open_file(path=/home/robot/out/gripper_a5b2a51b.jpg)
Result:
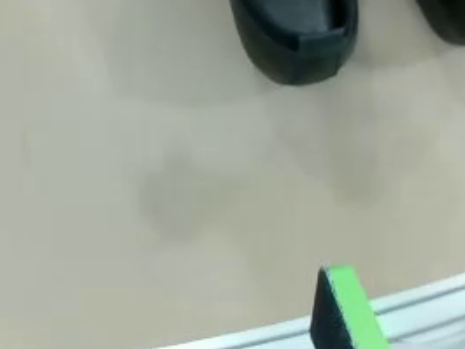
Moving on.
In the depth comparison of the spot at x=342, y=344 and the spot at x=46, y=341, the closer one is the spot at x=342, y=344.
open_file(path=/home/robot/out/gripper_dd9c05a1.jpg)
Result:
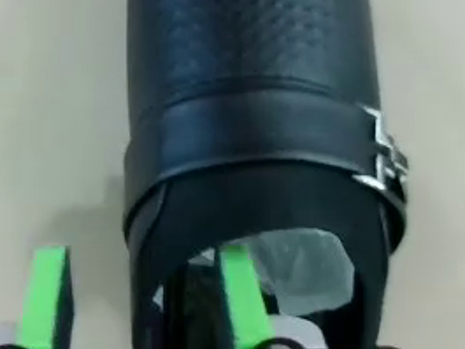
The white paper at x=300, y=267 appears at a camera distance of 164 millimetres.
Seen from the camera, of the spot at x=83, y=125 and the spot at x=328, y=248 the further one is the spot at x=83, y=125.
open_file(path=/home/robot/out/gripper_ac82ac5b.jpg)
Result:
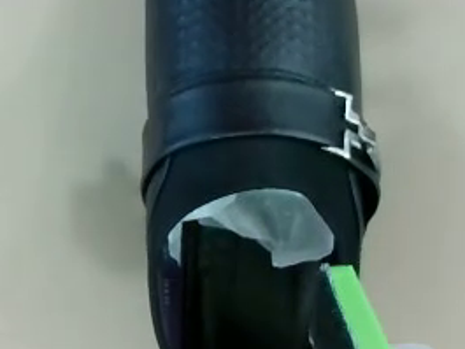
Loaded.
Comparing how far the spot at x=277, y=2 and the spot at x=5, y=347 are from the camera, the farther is the spot at x=5, y=347.
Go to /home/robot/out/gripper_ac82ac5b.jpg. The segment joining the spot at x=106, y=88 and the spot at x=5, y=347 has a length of 144 millimetres.
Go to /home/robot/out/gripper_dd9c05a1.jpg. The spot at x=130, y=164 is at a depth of 175 millimetres.
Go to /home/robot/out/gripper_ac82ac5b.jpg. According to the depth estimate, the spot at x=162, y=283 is 210 millimetres from the camera.
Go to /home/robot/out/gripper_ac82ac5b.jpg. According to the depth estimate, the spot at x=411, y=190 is 291 millimetres from the camera.
